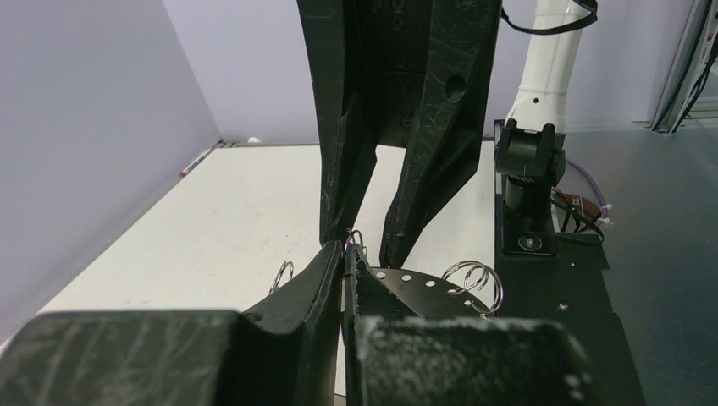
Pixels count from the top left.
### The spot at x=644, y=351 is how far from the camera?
The spot at x=644, y=351 sits about 14.8 in away.

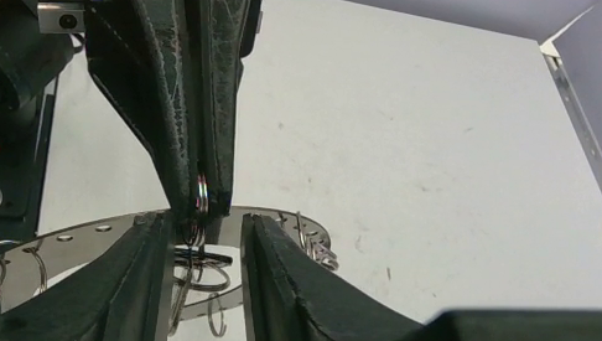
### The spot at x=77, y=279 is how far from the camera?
The spot at x=77, y=279 sits about 3.6 in away.

